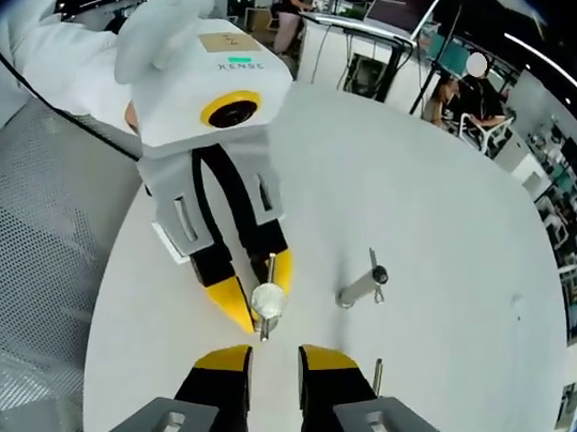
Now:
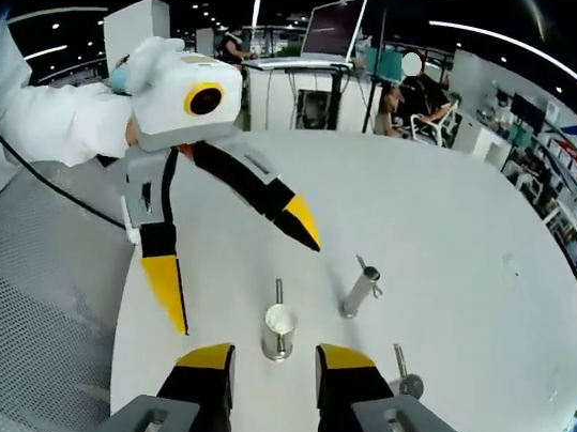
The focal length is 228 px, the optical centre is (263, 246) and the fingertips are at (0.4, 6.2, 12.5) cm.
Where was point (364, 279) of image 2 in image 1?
[370, 279]
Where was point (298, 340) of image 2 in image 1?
[287, 316]
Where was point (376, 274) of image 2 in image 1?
[384, 276]
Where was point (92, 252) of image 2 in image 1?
[98, 180]
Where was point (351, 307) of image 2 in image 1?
[349, 297]
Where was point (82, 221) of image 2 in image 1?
[91, 148]
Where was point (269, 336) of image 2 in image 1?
[254, 313]
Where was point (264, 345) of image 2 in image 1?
[252, 318]
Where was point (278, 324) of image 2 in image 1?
[266, 305]
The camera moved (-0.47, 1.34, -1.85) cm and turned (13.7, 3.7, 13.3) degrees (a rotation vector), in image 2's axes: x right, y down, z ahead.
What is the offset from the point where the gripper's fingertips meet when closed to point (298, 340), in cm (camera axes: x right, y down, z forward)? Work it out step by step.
Same point in image 1: (287, 316)
Lens distortion: too large to triangulate
Estimated depth ≈ 17.7 cm
Right of the camera ≈ 2.9 cm
Down from the camera ≈ 7.8 cm
From the fingertips = (right, down, depth) − fingertips = (2.9, 7.8, 17.7) − (0.4, 6.2, 12.5) = (2.5, 1.6, 5.2) cm
Between the fingers? no
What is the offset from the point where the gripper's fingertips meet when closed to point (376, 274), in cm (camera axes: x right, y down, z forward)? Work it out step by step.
Same point in image 1: (384, 276)
Lens distortion: noticeable, but triangulation still works here
With the camera's turn undone = (384, 276) rotated by (-13.7, -3.7, -13.3) degrees = (381, 304)
Disparity in y = 304 − 274 = 30 px
Pixels from centre = 304 − 246 = 58 px
Depth = (focal length × move down − pixels from centre × move ahead) / disparity = (228 × 1.34 − 58 × (-1.85)) / 30 = (305.52 − (-107.3)) / 30 = 412.82 / 30 = 13.8 cm
Right of the camera ≈ 7.5 cm
Down from the camera ≈ 1.8 cm
From the fingertips = (right, down, depth) − fingertips = (7.5, 1.8, 13.8) − (0.4, 6.2, 12.5) = (7.1, -4.4, 1.3) cm
Between the fingers? no
